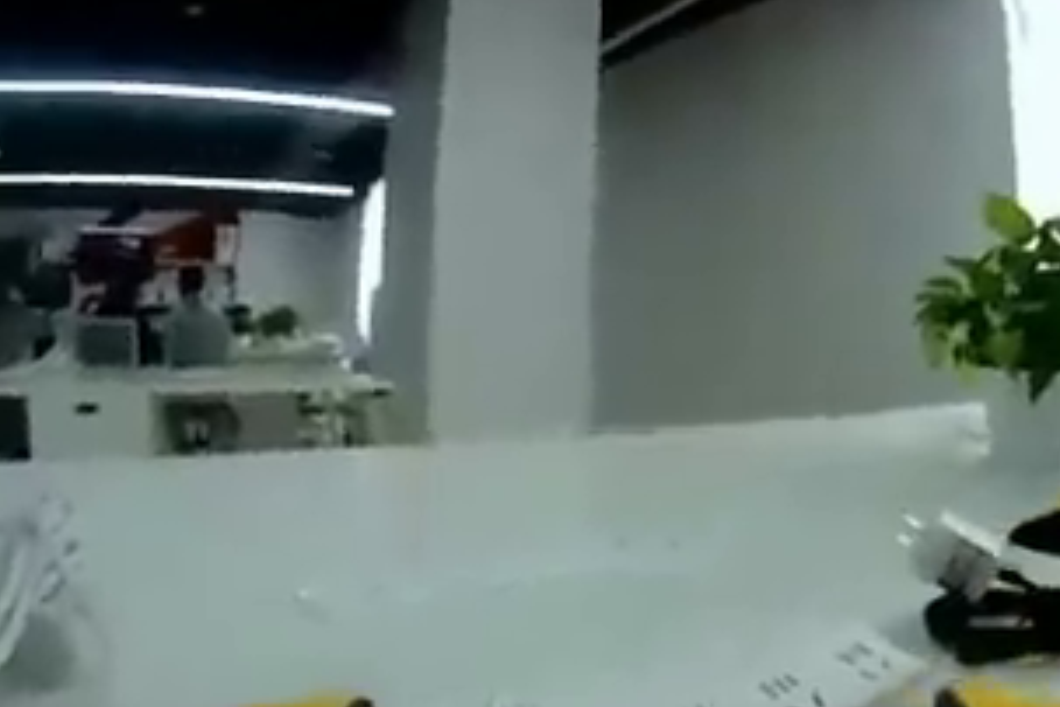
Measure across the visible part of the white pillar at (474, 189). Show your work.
Physical span ≈ 83.9 cm
Opposite edges: (390, 187), (593, 192)
Span in pixels = sqrt((593 - 390)^2 + (192 - 187)^2) = 203 px
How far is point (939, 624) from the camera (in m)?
0.360
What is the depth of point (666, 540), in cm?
56.6
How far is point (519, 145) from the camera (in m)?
2.814
